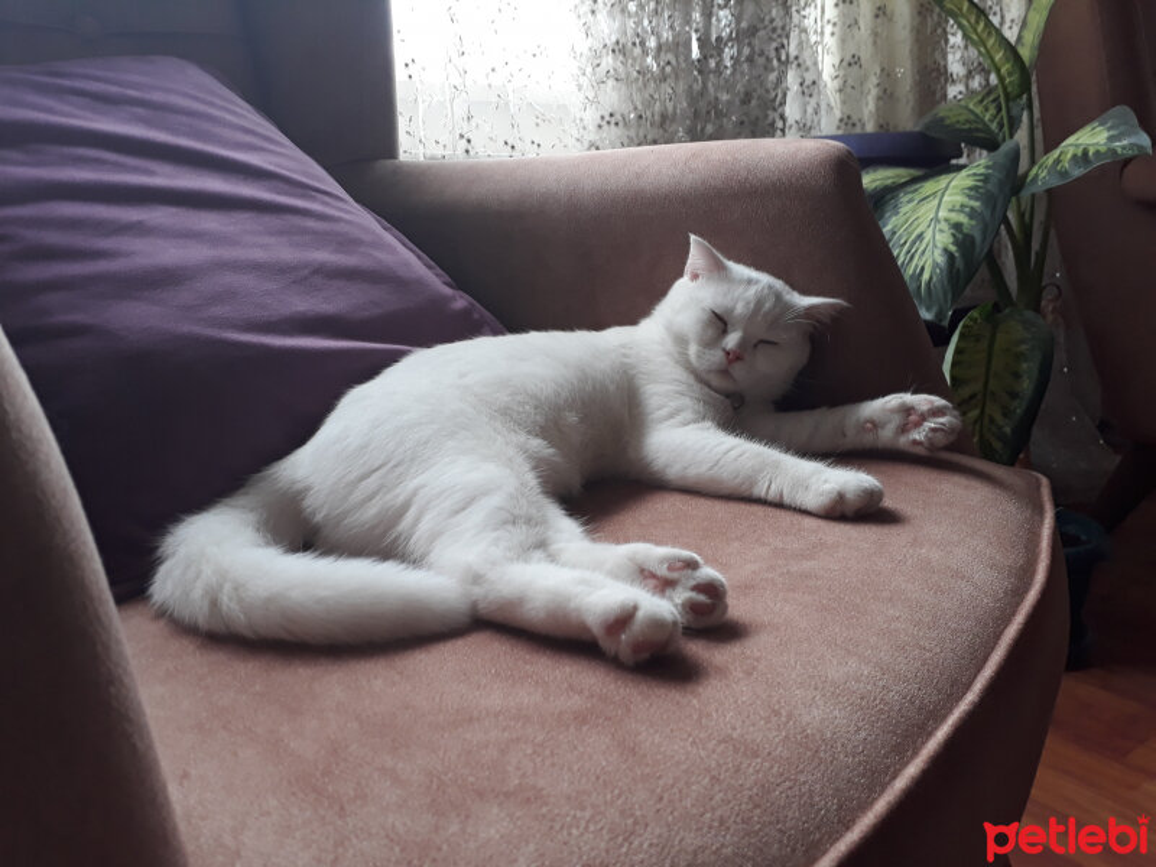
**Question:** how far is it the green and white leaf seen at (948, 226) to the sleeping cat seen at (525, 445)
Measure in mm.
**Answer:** 453 mm

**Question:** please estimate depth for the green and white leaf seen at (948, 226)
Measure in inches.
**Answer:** 43.6 in

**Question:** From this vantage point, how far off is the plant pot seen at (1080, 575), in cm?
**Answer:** 125.1 cm

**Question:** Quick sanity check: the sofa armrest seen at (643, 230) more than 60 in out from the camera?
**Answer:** no

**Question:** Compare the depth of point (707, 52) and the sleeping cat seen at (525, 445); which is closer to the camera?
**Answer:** the sleeping cat seen at (525, 445)

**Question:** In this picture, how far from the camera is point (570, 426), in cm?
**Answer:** 101.2 cm

